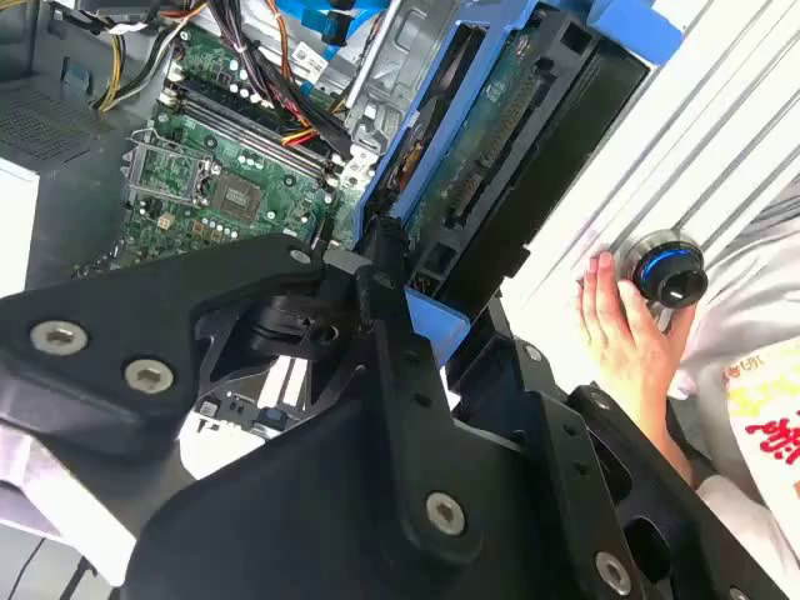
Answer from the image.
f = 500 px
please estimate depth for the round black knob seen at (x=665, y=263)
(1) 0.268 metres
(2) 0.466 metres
(2) 0.466 metres
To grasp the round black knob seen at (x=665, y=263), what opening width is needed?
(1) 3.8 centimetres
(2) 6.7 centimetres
(2) 6.7 centimetres
